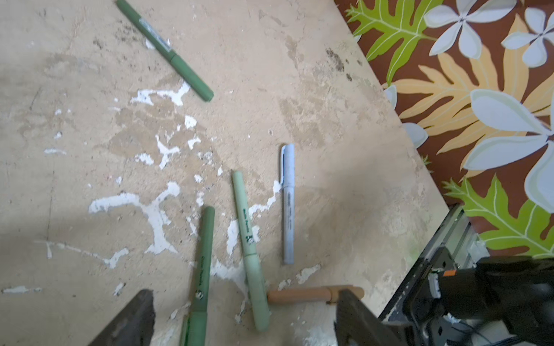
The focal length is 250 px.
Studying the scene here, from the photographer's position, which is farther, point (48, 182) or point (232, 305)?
point (232, 305)

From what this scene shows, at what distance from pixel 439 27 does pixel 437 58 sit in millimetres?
61

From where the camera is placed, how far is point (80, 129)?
18.2 centimetres

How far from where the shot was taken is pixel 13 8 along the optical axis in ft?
0.58

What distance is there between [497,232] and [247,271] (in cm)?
64.1

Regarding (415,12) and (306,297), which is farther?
(415,12)

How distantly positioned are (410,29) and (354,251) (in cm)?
55.6

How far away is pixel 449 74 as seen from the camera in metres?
0.61

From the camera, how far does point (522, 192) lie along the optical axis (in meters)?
0.58

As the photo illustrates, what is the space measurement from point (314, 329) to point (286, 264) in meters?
0.06

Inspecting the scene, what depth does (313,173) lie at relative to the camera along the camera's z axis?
1.160 ft

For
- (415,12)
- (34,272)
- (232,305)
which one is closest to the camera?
(34,272)

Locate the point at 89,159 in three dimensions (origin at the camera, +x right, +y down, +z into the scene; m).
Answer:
(-0.149, -0.010, 0.179)

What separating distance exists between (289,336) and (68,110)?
271 millimetres

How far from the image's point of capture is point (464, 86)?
1.961ft

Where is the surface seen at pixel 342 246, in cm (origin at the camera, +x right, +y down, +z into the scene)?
(8.0, 8.7, 33.7)

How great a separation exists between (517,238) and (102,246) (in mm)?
767

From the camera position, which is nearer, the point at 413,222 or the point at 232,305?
the point at 232,305

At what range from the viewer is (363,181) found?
1.401 feet

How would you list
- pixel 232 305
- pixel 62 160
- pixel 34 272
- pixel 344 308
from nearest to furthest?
pixel 344 308 → pixel 34 272 → pixel 62 160 → pixel 232 305

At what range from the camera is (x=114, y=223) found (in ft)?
0.58

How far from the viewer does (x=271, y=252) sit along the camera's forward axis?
262 millimetres

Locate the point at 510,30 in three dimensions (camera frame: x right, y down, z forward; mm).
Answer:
(443, -259, 534)
